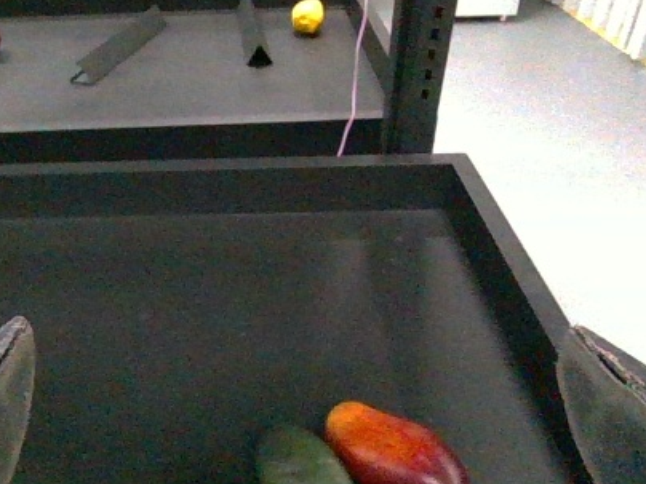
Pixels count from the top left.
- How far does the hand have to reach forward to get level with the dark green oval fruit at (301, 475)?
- 0.240 m
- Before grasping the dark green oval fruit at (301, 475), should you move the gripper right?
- Yep
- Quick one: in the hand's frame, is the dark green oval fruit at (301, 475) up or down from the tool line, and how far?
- 0.354 m down
